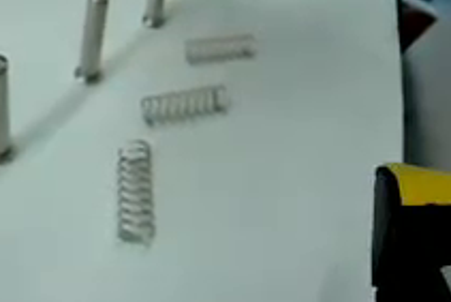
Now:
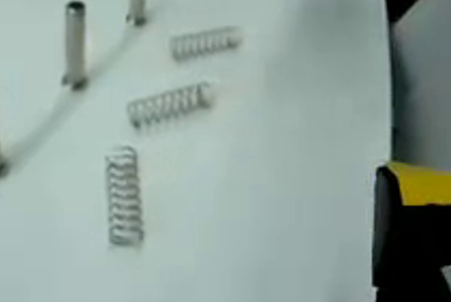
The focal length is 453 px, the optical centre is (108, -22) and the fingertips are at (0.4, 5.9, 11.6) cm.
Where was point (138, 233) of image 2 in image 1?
[149, 229]
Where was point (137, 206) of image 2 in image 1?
[149, 200]
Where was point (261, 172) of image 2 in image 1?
[272, 176]
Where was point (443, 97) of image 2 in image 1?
out of view
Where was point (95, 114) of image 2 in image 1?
[107, 108]
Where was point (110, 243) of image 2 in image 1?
[117, 237]
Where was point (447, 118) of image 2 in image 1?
out of view
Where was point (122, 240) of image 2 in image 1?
[131, 236]
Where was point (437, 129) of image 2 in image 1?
[450, 144]
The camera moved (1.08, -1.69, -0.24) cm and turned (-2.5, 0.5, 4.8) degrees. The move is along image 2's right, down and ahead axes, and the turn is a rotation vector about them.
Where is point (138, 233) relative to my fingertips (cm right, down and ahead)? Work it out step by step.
In image 1: (149, 229)
Lens distortion: too large to triangulate
Depth: about 18.8 cm
Right of the camera: about 1.4 cm
Down from the camera: about 12.0 cm
From the fingertips = (right, down, depth) - fingertips = (1.4, 12.0, 18.8) - (0.4, 5.9, 11.6) = (1.0, 6.1, 7.2) cm
Would closing now pinch that exact spot? no
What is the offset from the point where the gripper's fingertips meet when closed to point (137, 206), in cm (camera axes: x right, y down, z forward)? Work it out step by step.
In image 1: (149, 200)
Lens distortion: too large to triangulate
Depth: about 20.2 cm
Right of the camera: about 1.4 cm
Down from the camera: about 11.2 cm
From the fingertips = (right, down, depth) - fingertips = (1.4, 11.2, 20.2) - (0.4, 5.9, 11.6) = (1.0, 5.3, 8.6) cm
Would closing now pinch that exact spot? no
